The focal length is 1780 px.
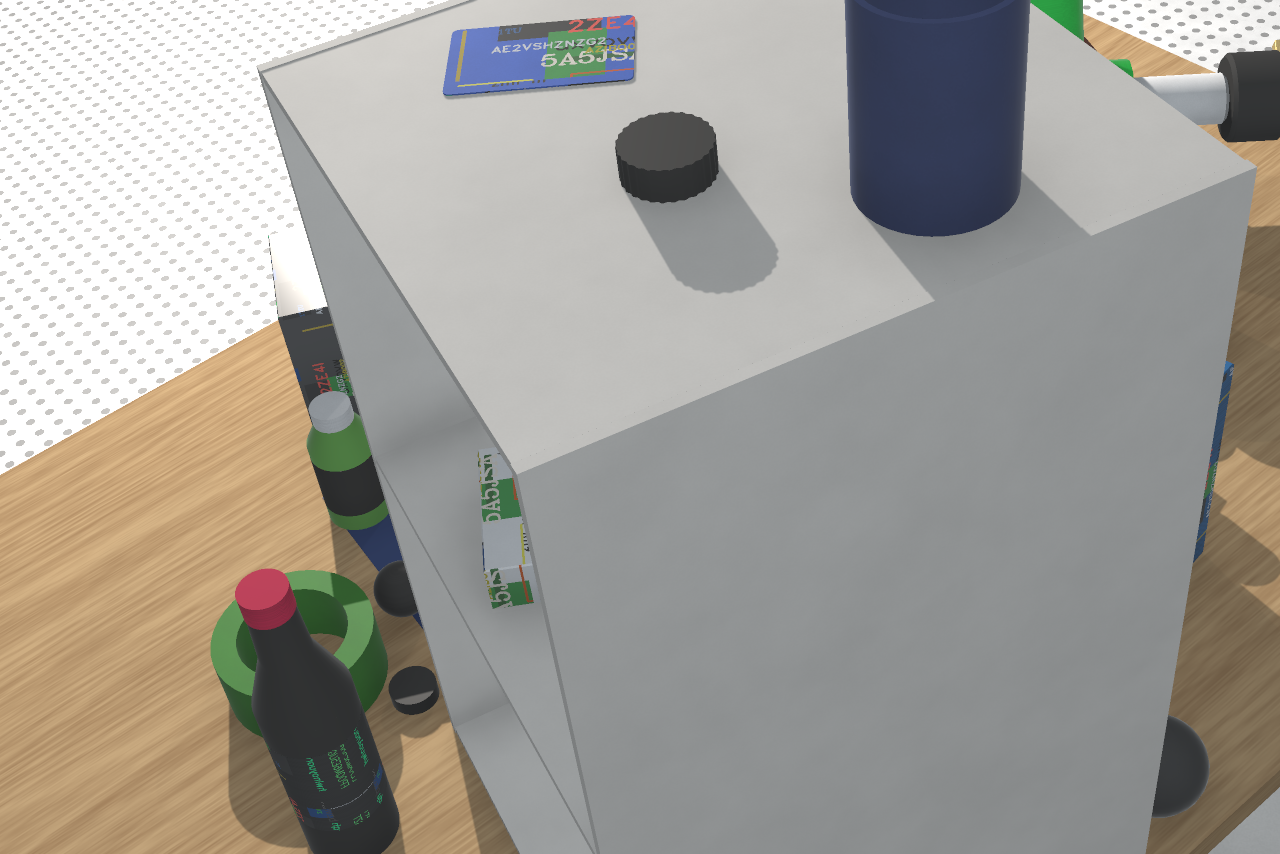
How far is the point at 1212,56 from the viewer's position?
2724 millimetres

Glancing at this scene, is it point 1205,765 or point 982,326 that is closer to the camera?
point 982,326

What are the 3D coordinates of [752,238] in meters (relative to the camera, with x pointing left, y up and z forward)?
(-0.044, 0.074, 0.700)

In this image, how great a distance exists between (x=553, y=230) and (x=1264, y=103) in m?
0.900

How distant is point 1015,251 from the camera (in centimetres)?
67.7

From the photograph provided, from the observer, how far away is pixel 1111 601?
0.847m

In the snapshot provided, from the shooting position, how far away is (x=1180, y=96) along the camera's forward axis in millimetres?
1441

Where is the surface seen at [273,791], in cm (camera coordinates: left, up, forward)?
(23.9, -23.8, 116.3)

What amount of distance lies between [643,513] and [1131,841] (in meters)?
0.496

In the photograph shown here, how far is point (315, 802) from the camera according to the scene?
1.068 meters

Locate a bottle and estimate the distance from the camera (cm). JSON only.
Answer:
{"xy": [315, 726], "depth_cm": 102.1}

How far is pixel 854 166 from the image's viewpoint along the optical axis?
69.5cm

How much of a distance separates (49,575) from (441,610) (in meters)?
0.387

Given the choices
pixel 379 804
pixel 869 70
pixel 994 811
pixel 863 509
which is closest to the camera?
pixel 869 70

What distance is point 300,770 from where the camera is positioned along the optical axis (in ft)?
3.429

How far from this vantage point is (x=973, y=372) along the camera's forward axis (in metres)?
0.696

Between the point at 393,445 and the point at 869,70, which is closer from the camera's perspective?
the point at 869,70

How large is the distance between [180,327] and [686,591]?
194.5 centimetres
